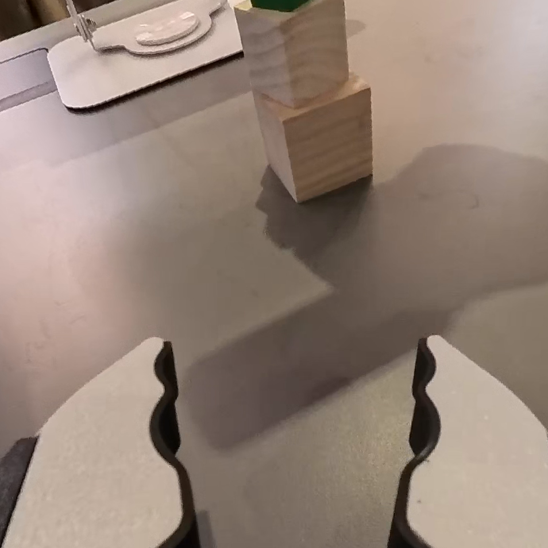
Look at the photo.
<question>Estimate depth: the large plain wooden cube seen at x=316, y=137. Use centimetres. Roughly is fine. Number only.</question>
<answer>27</answer>
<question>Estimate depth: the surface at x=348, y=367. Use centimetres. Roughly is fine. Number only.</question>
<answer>20</answer>
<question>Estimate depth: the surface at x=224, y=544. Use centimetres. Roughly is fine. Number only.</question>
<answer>15</answer>
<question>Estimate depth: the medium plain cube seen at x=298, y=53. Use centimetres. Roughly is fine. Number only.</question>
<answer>25</answer>
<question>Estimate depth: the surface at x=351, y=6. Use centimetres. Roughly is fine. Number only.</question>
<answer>48</answer>
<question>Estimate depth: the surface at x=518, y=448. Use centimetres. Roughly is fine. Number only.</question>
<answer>8</answer>
